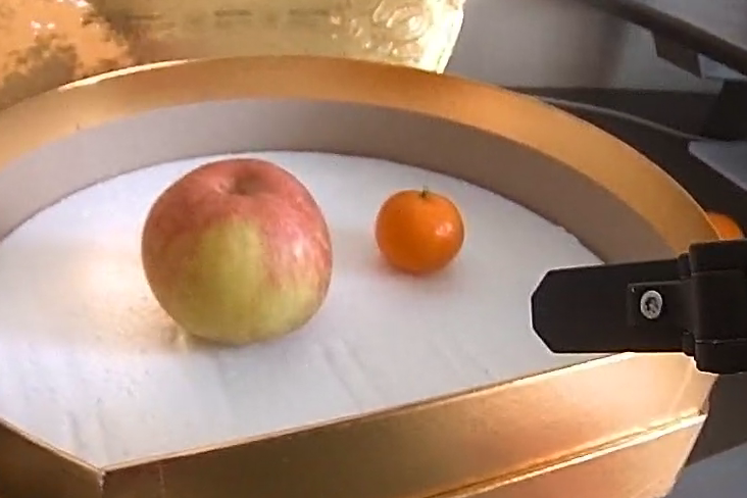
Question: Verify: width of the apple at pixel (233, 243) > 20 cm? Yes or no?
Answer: no

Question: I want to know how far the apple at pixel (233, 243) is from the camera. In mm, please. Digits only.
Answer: 288

